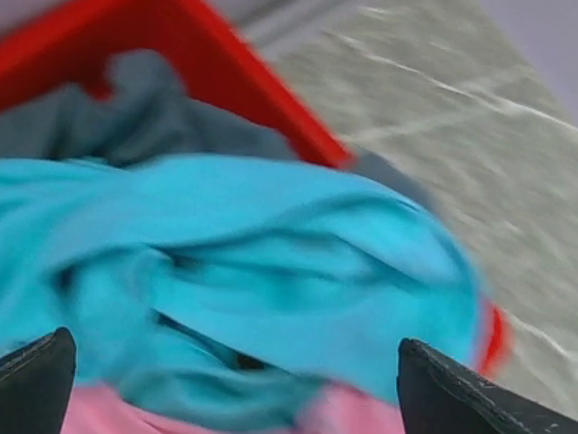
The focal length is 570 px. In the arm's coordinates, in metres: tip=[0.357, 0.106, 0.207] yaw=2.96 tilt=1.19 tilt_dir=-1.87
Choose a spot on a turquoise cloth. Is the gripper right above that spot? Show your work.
Turquoise cloth: pixel (179, 264)
Going straight down, the gripper lands at: (184, 381)
Offset right in the picture ~ -0.005 m
Offset up in the picture ~ 0.048 m
Picture right, in the arm's axes = (cos(yaw), sin(yaw)) = (cos(2.96), sin(2.96)) = (-0.984, 0.181)
Picture up, in the arm's axes = (-sin(yaw), cos(yaw)) = (-0.181, -0.984)
Move = offset right * picture right + offset up * picture up = -0.005 * (-0.984, 0.181) + 0.048 * (-0.181, -0.984) = (-0.004, -0.048) m
Target = tip + move = (0.357, 0.106) + (-0.004, -0.048) = (0.353, 0.058) m
Distance to move = sqrt((-0.004)**2 + (-0.048)**2) = 0.048 m
Lined up (within 0.02 m)? 0.048 >= 0.02, so no
